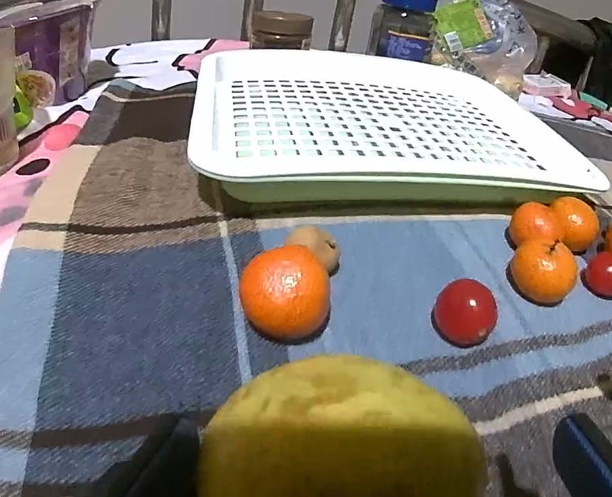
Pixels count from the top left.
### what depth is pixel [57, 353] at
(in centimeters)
16cm

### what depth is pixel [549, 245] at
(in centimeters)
20cm

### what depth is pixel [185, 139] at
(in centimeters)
31cm

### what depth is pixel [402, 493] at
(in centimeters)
8cm

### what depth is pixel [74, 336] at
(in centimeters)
17cm

